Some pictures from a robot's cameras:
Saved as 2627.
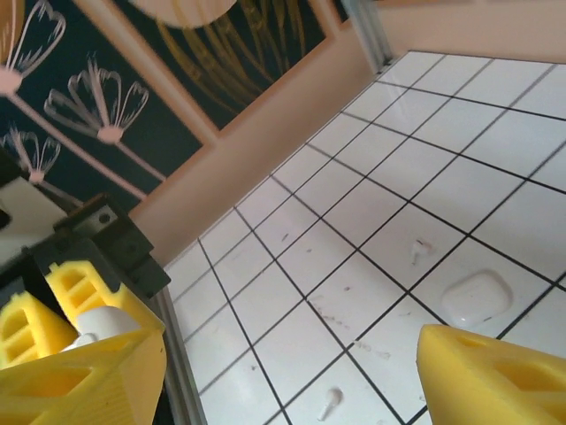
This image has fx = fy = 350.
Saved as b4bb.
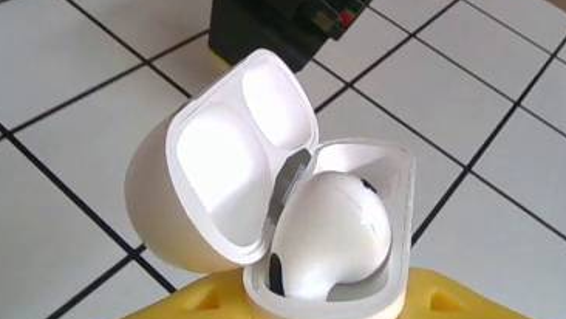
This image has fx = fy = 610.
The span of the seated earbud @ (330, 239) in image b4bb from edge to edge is 0.015 meters.
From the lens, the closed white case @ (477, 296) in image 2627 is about 0.365 meters away.
